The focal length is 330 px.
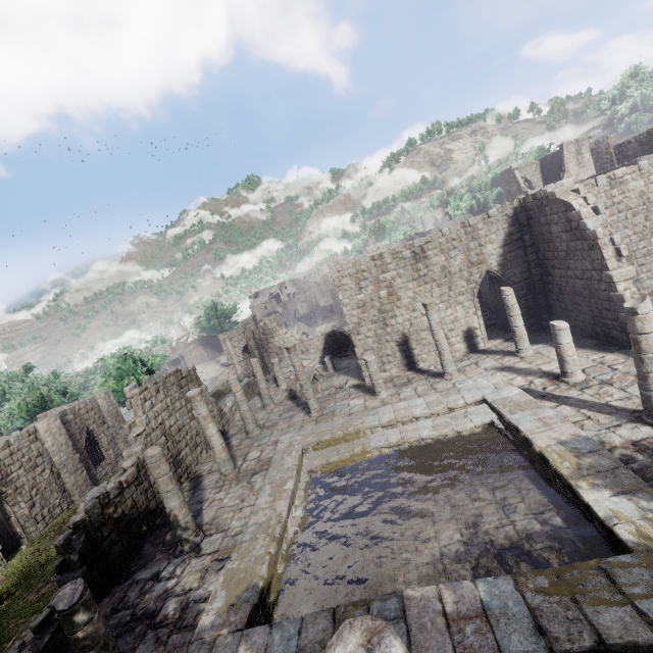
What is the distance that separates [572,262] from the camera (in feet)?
46.2

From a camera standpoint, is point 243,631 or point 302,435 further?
point 302,435

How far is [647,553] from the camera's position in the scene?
5.47 meters

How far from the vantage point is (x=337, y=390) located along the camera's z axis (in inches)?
769

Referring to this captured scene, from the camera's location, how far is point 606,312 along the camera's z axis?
517 inches

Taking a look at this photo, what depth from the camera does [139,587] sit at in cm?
939

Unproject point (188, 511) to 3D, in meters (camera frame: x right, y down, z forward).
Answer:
(-4.36, 5.84, 10.30)

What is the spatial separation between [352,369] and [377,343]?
15.2 ft

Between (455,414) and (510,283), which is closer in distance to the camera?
(455,414)

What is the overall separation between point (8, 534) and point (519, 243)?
107 feet

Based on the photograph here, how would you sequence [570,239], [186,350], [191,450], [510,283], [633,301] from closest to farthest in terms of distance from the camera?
1. [633,301]
2. [570,239]
3. [191,450]
4. [510,283]
5. [186,350]

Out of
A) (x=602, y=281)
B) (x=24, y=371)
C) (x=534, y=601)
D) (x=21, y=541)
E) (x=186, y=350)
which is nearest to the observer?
(x=534, y=601)

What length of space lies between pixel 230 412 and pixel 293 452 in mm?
8630

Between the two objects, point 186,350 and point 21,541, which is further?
point 186,350

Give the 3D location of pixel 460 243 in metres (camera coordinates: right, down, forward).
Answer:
(7.15, -4.43, 17.39)

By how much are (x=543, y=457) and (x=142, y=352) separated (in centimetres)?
3591

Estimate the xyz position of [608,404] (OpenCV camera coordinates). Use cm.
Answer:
(856, 237, 991)

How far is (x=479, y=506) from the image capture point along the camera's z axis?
8273 mm

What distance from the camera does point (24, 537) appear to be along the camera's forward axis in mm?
18688

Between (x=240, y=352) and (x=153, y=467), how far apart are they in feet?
99.2

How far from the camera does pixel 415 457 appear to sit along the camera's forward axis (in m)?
11.1

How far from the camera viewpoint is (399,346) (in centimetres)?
1859

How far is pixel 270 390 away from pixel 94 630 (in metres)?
18.1
